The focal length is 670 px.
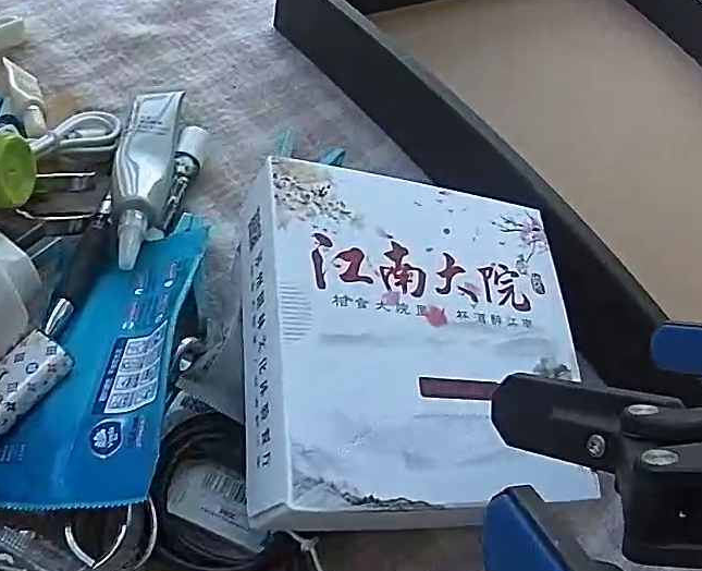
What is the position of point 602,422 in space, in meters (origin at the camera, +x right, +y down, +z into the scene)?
(0.057, 0.029, 0.139)

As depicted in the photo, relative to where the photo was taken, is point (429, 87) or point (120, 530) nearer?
point (120, 530)

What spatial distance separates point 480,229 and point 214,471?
129 millimetres

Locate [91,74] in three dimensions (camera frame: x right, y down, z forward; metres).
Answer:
(-0.134, -0.114, 0.324)

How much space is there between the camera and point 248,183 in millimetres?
302

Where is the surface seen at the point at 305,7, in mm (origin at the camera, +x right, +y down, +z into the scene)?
(-20, -151, 343)

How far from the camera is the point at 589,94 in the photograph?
40.7cm

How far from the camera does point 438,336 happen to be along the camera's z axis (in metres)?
0.214

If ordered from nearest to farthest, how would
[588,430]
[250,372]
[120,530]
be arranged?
[588,430]
[120,530]
[250,372]

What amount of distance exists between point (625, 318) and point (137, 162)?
0.212 meters

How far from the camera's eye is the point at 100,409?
19.2 centimetres

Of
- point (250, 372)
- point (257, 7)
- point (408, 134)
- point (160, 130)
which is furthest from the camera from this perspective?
point (257, 7)

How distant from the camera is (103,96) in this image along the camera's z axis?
0.316 m

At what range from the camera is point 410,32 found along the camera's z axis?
0.401 metres

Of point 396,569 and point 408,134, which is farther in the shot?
point 408,134

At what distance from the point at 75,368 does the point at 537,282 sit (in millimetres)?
169

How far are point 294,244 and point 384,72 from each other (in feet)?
0.489

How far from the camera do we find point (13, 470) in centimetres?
17.8

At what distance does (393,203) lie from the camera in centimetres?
23.4

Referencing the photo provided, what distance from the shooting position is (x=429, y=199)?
24.3 cm

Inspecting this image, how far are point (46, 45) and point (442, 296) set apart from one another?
0.876 ft

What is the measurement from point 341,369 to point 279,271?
3.5 centimetres

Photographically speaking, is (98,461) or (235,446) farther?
(235,446)
